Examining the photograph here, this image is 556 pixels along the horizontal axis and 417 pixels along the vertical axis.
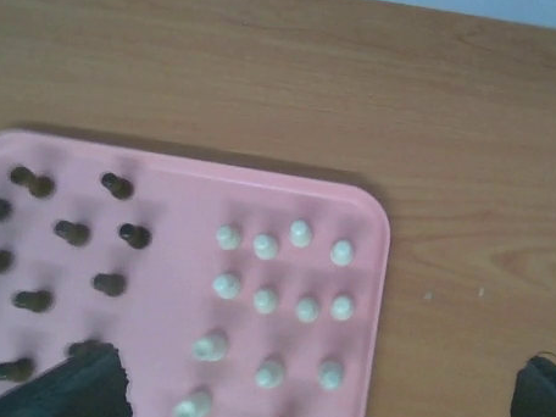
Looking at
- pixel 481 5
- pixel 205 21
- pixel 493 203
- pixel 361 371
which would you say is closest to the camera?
pixel 361 371

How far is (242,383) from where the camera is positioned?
1.011ft

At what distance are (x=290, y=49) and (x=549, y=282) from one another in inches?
10.02

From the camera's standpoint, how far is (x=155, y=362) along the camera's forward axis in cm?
31.7

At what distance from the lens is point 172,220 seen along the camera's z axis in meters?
0.34

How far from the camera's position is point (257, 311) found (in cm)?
31.9

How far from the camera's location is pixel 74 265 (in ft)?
1.11

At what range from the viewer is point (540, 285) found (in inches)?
12.12

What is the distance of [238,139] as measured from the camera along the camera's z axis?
0.36 meters

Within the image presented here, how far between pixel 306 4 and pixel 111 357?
1.172ft

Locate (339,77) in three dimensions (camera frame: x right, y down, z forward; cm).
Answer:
(4.8, -10.0, 36.3)

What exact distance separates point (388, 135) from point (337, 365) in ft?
0.54

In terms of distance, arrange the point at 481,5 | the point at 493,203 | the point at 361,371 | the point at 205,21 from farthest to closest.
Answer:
the point at 205,21
the point at 481,5
the point at 493,203
the point at 361,371

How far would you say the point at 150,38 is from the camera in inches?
15.23

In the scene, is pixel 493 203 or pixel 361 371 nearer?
pixel 361 371

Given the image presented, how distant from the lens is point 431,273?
31.7cm

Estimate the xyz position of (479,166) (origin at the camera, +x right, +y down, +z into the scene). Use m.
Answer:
(0.146, -0.030, 0.335)

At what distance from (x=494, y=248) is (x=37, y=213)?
1.055 ft

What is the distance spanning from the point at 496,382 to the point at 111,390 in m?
0.28

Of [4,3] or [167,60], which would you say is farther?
[4,3]

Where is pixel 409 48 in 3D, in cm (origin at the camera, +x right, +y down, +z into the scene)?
(10.2, -12.5, 36.5)

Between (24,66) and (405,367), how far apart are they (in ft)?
1.19

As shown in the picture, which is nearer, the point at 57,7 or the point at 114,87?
the point at 114,87
